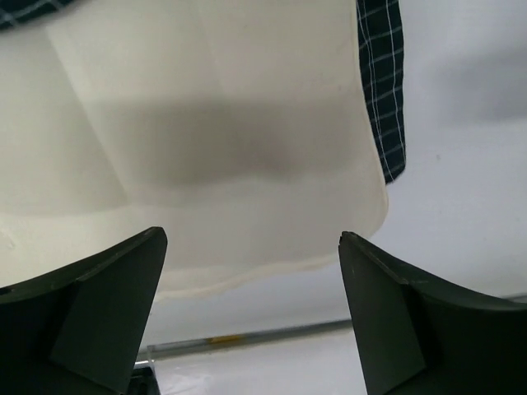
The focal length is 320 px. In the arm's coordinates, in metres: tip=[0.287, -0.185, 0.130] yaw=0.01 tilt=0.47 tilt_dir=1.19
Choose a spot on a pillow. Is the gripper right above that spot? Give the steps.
Pillow: pixel (230, 123)
Where the gripper would land: (228, 157)
Gap right in the image ≈ 0.003 m
Gap up in the image ≈ 0.026 m
Image right, in the arm's axes = (cos(yaw), sin(yaw)) = (cos(0.01), sin(0.01)) = (1.000, 0.010)
Image up, in the arm's axes = (-sin(yaw), cos(yaw)) = (-0.010, 1.000)
Move = gap right × image right + gap up × image up = 0.003 × (1.000, 0.010) + 0.026 × (-0.010, 1.000) = (0.003, 0.026) m
Goal = tip + move = (0.287, -0.185) + (0.003, 0.026) = (0.290, -0.159) m
Length of the move = √(0.003² + 0.026²) = 0.026 m
Lined up (within 0.02 m)? 0.026 ≥ 0.02, so no
